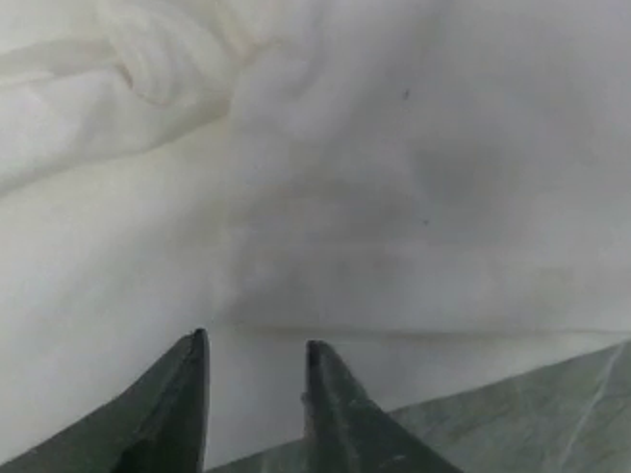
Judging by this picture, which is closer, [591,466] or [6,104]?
[6,104]

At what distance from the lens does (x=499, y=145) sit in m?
0.192

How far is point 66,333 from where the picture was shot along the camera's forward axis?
177 millimetres

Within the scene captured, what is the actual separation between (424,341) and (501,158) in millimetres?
50

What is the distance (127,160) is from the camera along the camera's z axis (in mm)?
172

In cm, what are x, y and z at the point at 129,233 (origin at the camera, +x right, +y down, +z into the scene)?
(-4.4, -0.1, 17.6)

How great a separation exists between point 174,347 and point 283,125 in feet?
0.201

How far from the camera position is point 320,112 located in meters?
0.174

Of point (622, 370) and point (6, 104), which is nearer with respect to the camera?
point (6, 104)

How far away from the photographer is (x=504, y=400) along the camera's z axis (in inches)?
8.31

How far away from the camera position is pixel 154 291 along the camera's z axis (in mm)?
180

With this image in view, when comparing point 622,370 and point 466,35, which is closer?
point 466,35

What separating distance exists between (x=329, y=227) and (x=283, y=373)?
0.039 metres

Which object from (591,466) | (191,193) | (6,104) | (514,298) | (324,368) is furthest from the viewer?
(591,466)

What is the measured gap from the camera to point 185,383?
0.117m

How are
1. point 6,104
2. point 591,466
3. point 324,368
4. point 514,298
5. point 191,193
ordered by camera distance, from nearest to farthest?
1. point 324,368
2. point 6,104
3. point 191,193
4. point 514,298
5. point 591,466

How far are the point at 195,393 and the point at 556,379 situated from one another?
12.5 centimetres

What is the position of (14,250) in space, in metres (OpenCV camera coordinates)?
(-0.069, 0.003, 0.170)

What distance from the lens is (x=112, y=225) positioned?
0.571 ft

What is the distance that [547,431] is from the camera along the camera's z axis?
21.6 cm

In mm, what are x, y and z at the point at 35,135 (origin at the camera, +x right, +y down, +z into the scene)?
(-59, -21, 157)

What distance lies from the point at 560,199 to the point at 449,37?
0.052m
